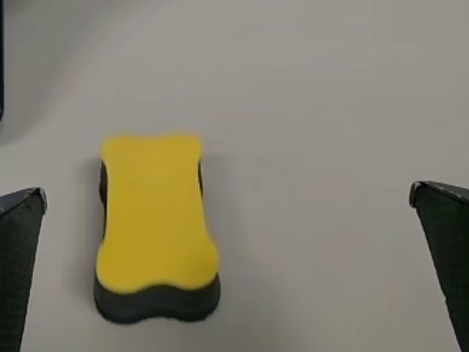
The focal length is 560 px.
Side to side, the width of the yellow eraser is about 3.1 cm.
